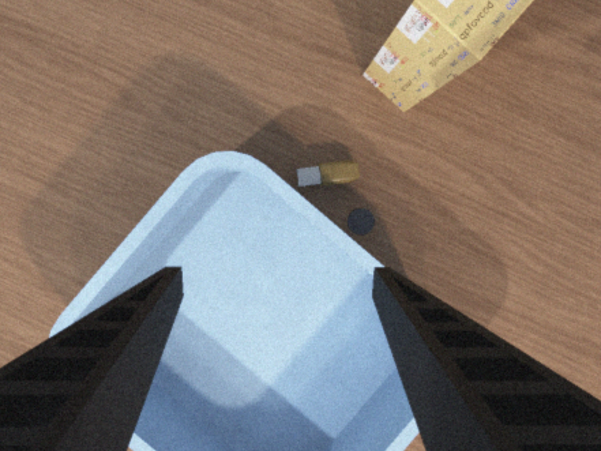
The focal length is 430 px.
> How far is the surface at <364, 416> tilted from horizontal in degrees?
89
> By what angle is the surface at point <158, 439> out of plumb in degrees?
0
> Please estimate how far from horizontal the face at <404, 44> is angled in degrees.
90
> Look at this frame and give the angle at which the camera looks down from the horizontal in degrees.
85
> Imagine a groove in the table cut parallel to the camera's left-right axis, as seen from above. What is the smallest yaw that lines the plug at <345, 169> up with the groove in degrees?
7
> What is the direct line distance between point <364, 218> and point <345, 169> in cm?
3.8
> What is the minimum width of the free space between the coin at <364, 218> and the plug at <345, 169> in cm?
1.9
